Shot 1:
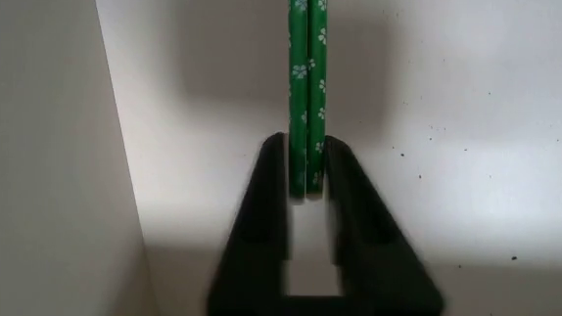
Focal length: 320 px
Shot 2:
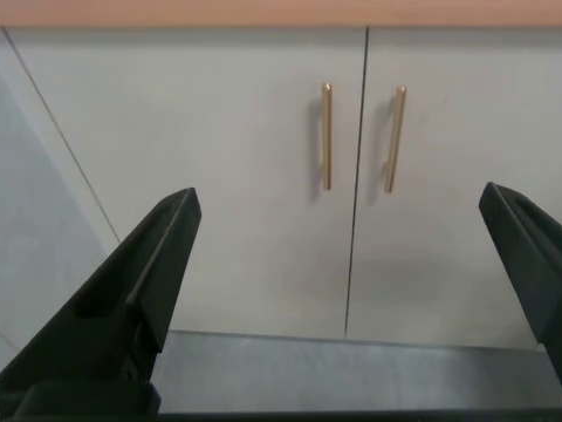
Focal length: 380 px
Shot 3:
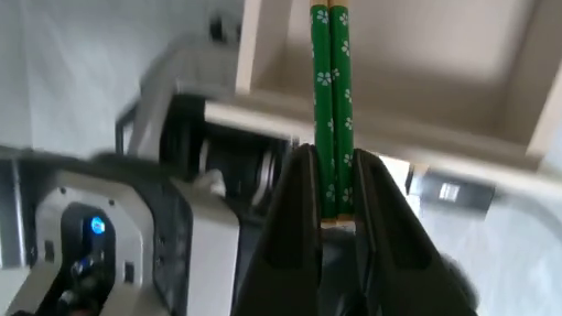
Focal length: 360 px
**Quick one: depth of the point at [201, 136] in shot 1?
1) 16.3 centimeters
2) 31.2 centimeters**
1

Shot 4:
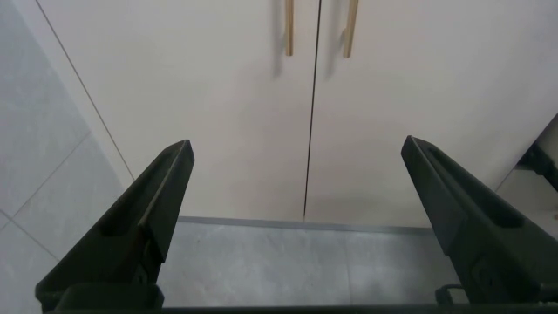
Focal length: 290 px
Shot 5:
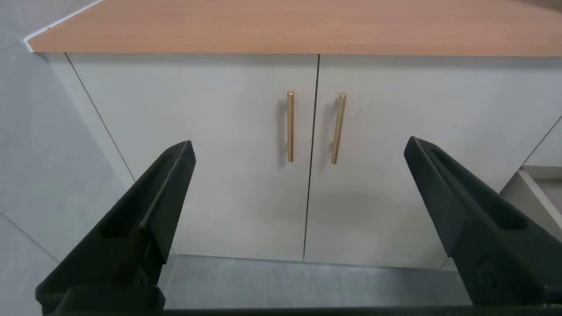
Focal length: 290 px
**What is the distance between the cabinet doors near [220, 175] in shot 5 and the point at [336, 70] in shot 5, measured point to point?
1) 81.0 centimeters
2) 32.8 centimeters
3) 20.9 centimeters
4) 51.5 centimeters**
2

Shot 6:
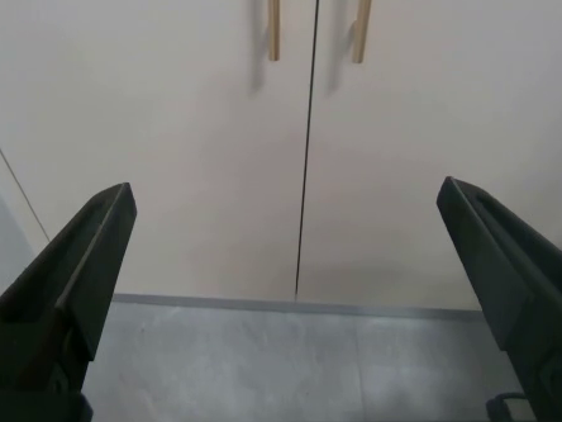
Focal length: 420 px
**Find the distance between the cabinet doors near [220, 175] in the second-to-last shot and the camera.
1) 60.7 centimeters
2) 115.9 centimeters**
1

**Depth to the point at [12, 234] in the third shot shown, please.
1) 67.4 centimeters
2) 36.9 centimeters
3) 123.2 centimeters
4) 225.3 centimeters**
2

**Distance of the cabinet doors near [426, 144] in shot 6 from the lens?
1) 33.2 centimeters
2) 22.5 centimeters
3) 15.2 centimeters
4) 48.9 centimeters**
4

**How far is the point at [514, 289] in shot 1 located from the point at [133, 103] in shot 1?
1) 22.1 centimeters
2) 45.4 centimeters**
1

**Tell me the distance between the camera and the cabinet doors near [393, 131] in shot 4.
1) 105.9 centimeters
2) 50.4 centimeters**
2

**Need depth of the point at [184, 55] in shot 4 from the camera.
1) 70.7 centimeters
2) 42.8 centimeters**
2

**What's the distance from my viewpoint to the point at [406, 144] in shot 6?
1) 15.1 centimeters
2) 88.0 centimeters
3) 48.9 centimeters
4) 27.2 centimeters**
3

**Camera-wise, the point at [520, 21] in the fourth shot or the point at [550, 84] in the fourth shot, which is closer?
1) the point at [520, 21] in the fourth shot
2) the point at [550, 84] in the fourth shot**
1

